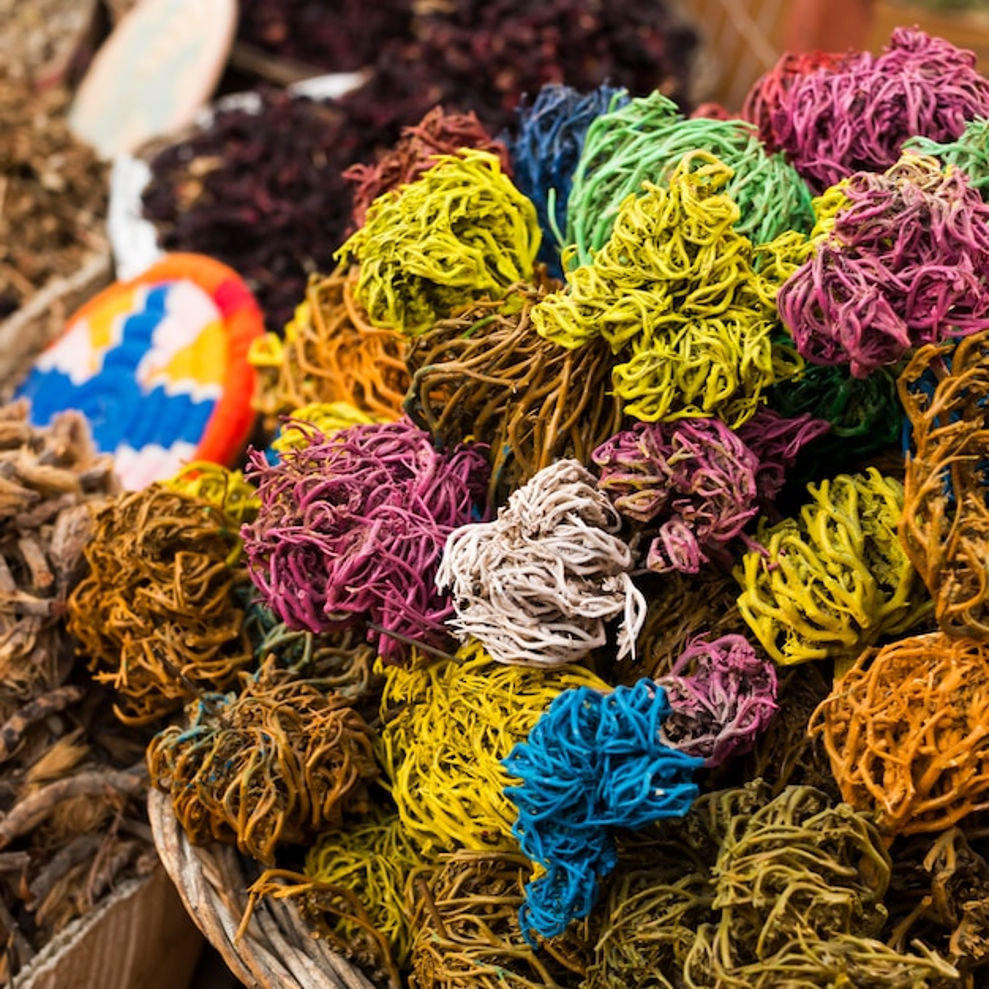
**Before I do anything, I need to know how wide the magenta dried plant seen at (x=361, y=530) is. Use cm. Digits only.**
7.4

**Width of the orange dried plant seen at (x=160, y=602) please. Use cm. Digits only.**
5.3

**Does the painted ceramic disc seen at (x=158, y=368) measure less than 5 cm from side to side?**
No.

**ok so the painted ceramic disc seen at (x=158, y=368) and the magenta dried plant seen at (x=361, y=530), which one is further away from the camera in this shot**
painted ceramic disc

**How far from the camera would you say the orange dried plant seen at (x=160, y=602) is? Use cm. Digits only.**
56.6

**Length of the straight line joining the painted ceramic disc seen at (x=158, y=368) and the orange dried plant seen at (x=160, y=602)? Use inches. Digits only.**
6.3

